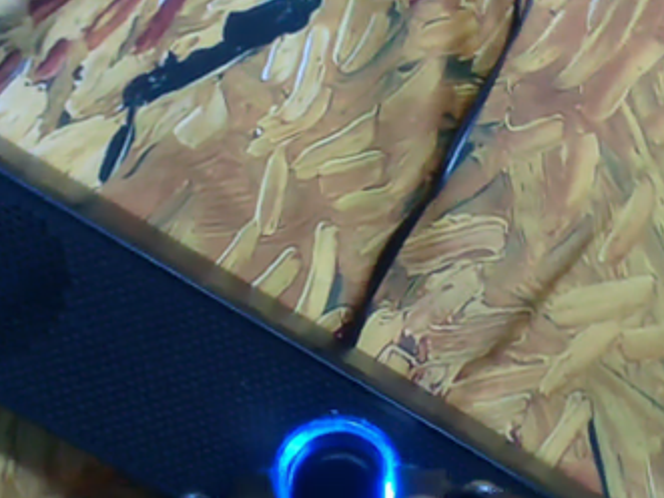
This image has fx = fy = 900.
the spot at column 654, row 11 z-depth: 0.312 meters
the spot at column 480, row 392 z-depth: 0.324 meters
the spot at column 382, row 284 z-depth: 0.316 meters
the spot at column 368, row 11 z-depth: 0.300 meters
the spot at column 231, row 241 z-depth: 0.307 meters
